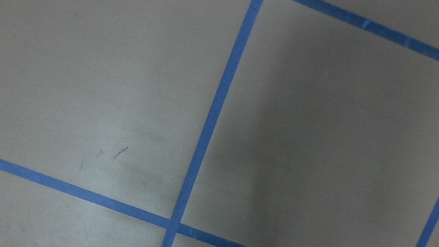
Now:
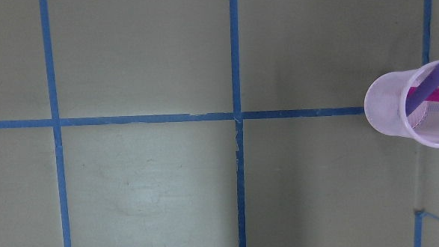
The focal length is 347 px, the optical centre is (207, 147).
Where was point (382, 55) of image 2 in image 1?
out of view
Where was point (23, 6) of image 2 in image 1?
[199, 68]
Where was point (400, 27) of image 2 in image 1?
out of view
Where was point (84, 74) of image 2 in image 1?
[236, 183]
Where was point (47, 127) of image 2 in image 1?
[159, 227]
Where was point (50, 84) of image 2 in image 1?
[188, 177]
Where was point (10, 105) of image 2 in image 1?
[123, 182]
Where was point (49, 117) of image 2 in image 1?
[168, 216]
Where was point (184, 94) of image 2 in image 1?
out of view
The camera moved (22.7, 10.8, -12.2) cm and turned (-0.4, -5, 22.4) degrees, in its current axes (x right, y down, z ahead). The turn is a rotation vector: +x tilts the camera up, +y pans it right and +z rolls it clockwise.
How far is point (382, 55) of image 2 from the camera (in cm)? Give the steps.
Match in image 1: out of view, so can't triangulate
Depth ≈ 44.3 cm
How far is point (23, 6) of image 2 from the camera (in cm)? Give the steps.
Match in image 1: (199, 68)
Lens distortion: small
With the camera's turn undone = (199, 68) rotated by (0.4, 5, -22.4) degrees = (199, 69)
Disparity in x = 199 − 23 = 176 px
Pixels from centre = 199 − 207 = -8 px
Depth = (focal length × move right − pixels from centre × move ahead) / disparity = (347 × 22.7 − (-8) × (-12.2)) / 176 = (7876.9 − 97.6) / 176 = 7779.3 / 176 = 44.2 cm
